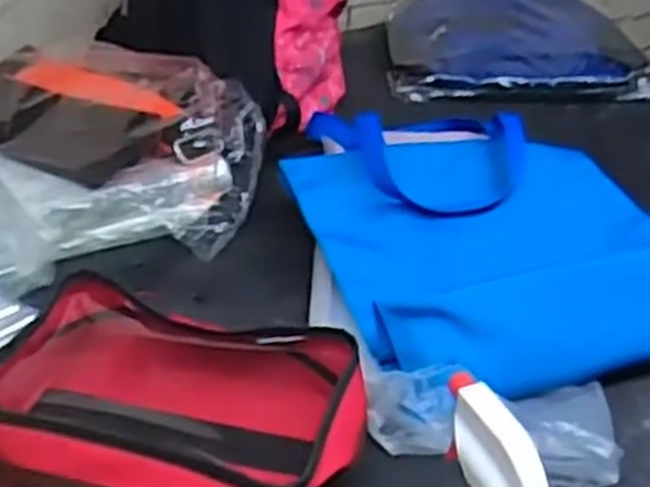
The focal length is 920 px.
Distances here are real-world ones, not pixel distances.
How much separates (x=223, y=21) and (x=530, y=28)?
60.7 centimetres

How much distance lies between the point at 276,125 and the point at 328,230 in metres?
0.224

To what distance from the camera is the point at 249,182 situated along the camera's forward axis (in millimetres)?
974

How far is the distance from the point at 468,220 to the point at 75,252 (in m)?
0.383

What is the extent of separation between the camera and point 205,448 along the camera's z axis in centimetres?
60.7

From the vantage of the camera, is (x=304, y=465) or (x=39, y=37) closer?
(x=304, y=465)

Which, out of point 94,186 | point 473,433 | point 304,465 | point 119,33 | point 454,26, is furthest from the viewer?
point 454,26

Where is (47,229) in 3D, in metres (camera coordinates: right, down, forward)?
(-0.259, -0.013, 0.882)

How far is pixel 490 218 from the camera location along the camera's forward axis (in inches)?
35.99

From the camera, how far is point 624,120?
119.1 centimetres

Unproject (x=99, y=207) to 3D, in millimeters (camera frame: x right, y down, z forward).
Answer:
(-214, -34, 894)

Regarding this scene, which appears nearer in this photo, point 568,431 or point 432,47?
point 568,431

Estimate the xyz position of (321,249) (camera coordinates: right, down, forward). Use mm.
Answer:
(-3, 5, 860)

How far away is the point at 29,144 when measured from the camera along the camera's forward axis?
3.097 ft

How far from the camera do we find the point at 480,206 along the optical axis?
0.928 meters

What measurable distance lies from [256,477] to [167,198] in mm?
414

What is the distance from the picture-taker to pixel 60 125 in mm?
953

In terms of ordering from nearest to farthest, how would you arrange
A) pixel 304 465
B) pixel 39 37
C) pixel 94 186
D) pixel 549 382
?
pixel 304 465 < pixel 549 382 < pixel 94 186 < pixel 39 37

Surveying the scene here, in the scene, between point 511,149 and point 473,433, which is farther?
point 511,149

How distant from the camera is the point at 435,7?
1513 mm

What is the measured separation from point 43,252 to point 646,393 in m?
0.558

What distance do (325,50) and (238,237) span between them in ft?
1.136

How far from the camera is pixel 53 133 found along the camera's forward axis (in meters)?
0.948
